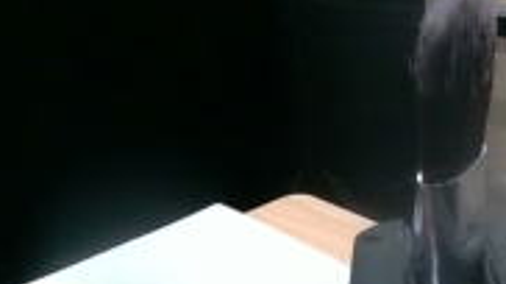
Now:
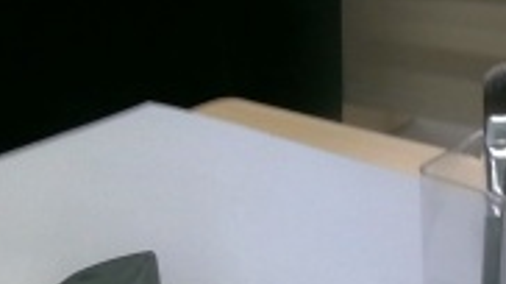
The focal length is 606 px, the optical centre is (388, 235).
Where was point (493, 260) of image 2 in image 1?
out of view
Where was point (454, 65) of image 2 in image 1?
out of view
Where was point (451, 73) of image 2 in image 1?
out of view
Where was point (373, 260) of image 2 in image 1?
out of view
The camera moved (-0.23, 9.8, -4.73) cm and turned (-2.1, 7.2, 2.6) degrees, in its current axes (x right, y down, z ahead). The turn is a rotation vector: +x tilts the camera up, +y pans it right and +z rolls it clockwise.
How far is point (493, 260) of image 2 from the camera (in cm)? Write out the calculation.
Match in image 1: out of view, so can't triangulate
Depth by eye ~ 24.1 cm
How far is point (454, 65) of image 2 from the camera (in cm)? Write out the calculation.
Match in image 1: out of view, so can't triangulate
Depth by eye ~ 162.9 cm
